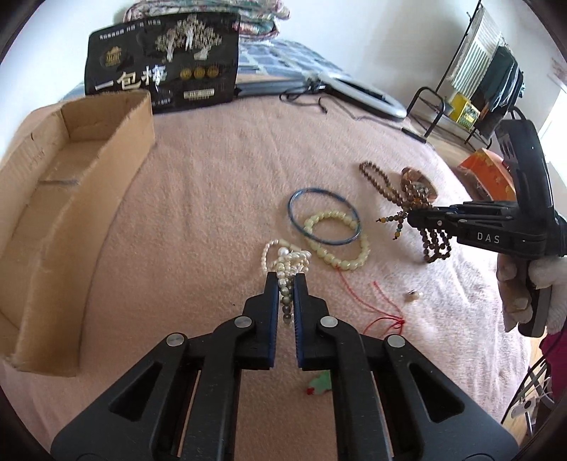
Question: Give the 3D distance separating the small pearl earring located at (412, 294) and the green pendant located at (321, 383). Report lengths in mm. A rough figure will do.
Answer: roughly 114 millimetres

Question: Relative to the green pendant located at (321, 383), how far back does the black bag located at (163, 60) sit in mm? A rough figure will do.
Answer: Around 92 millimetres deeper.

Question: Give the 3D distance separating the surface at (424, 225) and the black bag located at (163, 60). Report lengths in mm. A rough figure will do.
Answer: About 382 millimetres apart.

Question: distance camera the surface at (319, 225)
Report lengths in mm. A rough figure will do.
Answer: 190 millimetres.

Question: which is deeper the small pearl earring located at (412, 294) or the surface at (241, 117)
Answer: Probably the surface at (241, 117).

